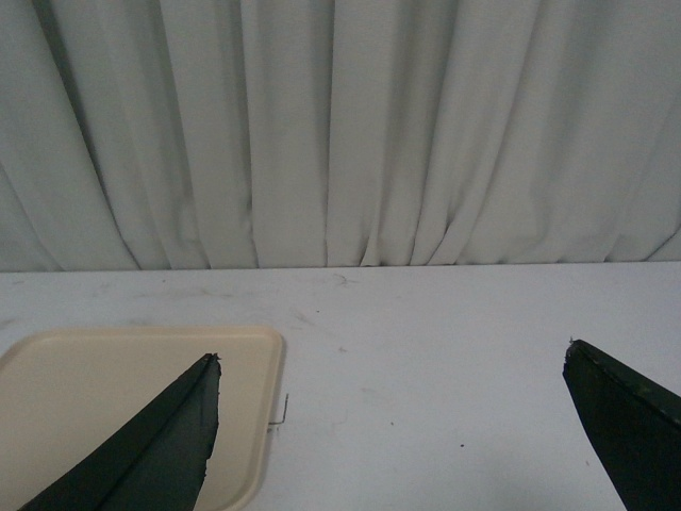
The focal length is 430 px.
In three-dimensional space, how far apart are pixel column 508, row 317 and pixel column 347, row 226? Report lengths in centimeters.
24.3 centimeters

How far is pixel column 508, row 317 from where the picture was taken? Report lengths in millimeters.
540 millimeters

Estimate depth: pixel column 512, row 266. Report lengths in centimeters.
64.9 centimeters

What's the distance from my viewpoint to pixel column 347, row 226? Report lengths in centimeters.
58.9 centimeters

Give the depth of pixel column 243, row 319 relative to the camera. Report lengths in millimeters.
540 millimeters

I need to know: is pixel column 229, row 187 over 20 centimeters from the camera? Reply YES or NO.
YES

